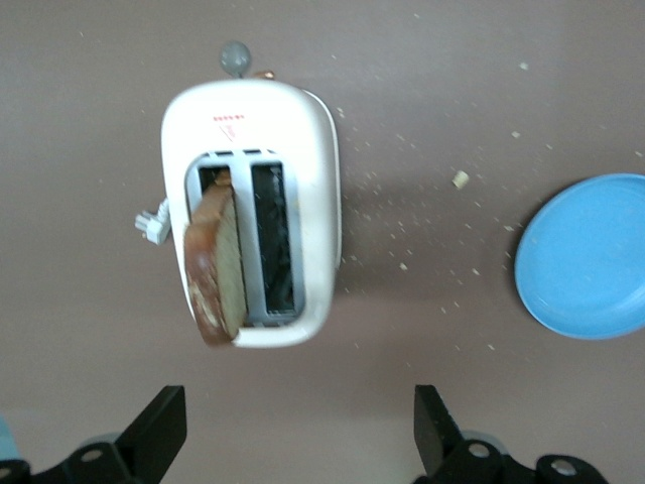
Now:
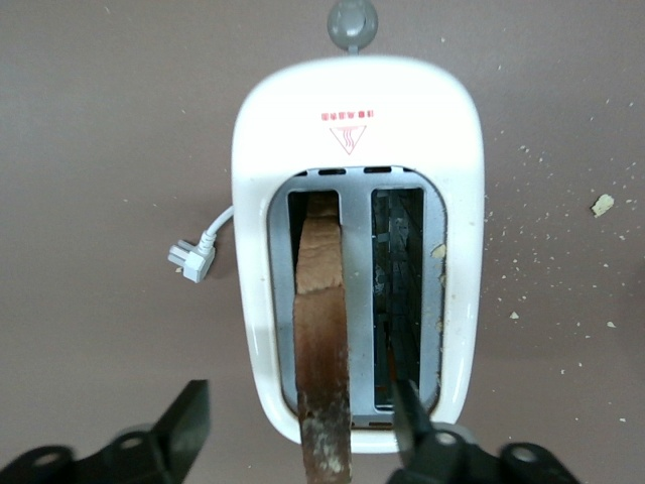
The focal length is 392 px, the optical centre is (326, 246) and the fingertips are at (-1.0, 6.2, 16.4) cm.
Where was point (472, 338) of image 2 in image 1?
[324, 262]
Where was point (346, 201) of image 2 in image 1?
[235, 172]
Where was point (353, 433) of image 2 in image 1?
[251, 329]
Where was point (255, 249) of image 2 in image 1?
[179, 206]
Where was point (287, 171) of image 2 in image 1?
[195, 153]
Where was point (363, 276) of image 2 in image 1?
[249, 222]
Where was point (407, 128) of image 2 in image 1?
[266, 124]
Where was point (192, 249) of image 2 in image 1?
[153, 217]
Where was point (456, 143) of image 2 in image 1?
[298, 133]
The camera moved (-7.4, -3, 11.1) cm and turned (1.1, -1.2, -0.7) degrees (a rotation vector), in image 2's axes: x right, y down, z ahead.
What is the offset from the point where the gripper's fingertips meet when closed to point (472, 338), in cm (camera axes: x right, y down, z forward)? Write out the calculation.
Match in image 1: (324, 262)
Lens distortion: small
Corrected for the turn = (324, 262) rotated by (-1.1, 1.2, 0.7) degrees = (332, 270)
Parallax in x = 332 - 472 = -140 px
Pixels from centre = 332 - 326 = 6 px
Depth = (focal length * move right - pixels from centre * move ahead) / parallax = (392 * (-7.4) - 6 * 11.1) / (-140) = (-2900.8 - 66.6) / (-140) = -2967.4 / (-140) = 21.2 cm
Right of the camera = (x - centre x) * depth / focal length = (472 - 326) * 21.2 / 392 = 7.9 cm
Down from the camera = (y - centre y) * depth / focal length = (338 - 246) * 21.2 / 392 = 5.0 cm
From the fingertips = (right, down, depth) - fingertips = (7.9, 5.0, 21.2) - (-1.0, 6.2, 16.4) = (8.9, -1.2, 4.8) cm
Would the fingertips close on that exact spot? no
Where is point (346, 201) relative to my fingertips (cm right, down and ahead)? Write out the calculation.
Match in image 1: (235, 172)
Lens distortion: small
Corrected for the turn = (235, 172) rotated by (-1.1, 1.2, 0.7) degrees = (245, 179)
Parallax in x = 245 - 346 = -101 px
Pixels from centre = 245 - 326 = -81 px
Depth = (focal length * move right - pixels from centre * move ahead) / parallax = (392 * (-7.4) - (-81) * 11.1) / (-101) = (-2900.8 - (-899.1)) / (-101) = -2001.7 / (-101) = 19.8 cm
Right of the camera = (x - centre x) * depth / focal length = (346 - 326) * 19.8 / 392 = 1.0 cm
Down from the camera = (y - centre y) * depth / focal length = (201 - 246) * 19.8 / 392 = -2.3 cm
From the fingertips = (right, down, depth) - fingertips = (1.0, -2.3, 19.8) - (-1.0, 6.2, 16.4) = (2.0, -8.5, 3.4) cm
Would the fingertips close on that exact spot? no
